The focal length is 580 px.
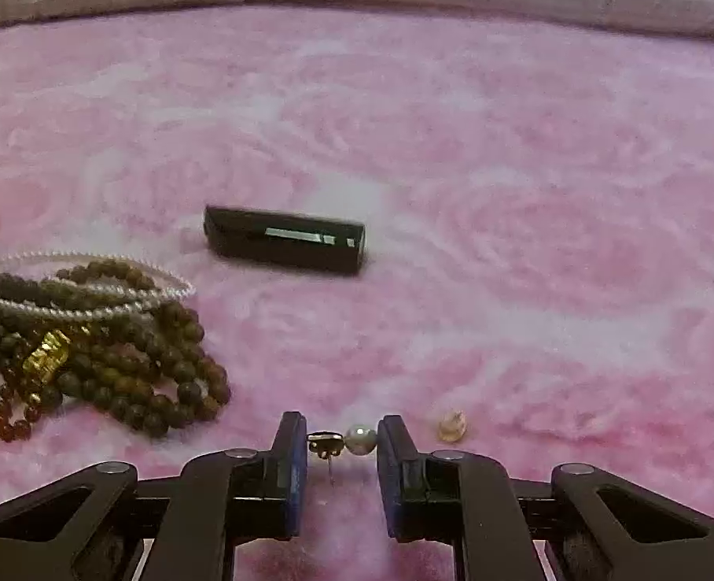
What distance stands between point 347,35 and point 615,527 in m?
0.545

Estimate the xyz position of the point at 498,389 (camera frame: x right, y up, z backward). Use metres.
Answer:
(0.048, -0.034, -0.194)

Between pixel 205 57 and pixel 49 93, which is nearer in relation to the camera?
pixel 49 93

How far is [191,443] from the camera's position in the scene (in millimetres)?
170

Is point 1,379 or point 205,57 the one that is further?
point 205,57

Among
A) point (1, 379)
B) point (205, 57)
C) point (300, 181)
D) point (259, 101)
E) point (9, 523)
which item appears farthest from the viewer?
point (205, 57)

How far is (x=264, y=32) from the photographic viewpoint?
0.540 metres

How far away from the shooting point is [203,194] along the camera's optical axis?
11.71 inches

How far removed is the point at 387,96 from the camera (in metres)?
0.412

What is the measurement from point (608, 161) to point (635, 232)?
0.084 meters

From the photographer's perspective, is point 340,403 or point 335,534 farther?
point 340,403

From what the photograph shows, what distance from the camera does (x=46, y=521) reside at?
2.81 inches

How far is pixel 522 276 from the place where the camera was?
24.8cm

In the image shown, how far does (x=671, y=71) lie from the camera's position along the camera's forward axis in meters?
0.511

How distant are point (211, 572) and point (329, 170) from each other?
28.0cm

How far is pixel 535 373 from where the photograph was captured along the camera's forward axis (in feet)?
0.654

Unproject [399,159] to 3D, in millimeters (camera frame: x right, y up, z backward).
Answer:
(25, 76, -335)

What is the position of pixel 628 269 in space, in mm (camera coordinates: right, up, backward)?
(126, 9, -251)

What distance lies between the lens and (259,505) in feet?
0.280

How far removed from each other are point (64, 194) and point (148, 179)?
5.0cm

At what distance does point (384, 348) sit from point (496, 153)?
7.25 inches

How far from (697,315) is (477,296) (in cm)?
10.0

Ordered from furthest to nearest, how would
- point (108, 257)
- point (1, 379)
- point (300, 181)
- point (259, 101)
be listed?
point (259, 101)
point (300, 181)
point (108, 257)
point (1, 379)
